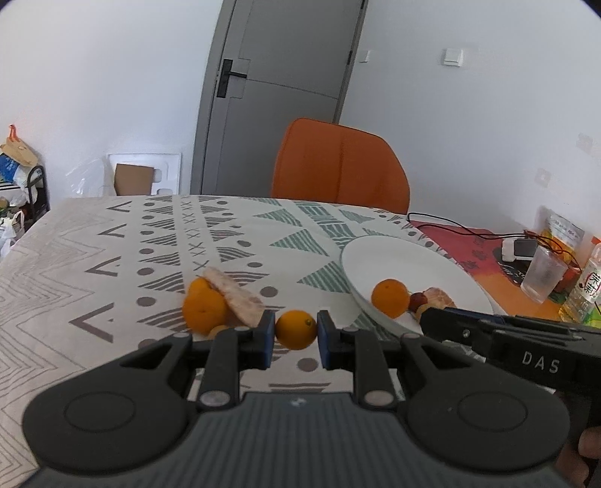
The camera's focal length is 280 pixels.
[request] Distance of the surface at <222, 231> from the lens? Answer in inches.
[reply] That's 14.5in.
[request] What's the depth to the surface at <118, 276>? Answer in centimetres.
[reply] 24.3cm from the camera.
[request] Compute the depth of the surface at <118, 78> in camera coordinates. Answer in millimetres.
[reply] Close to 1079mm.
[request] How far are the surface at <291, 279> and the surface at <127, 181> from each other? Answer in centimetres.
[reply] ~148.5cm
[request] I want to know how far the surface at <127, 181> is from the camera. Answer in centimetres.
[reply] I'd say 134.8cm.
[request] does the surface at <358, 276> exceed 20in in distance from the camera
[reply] no
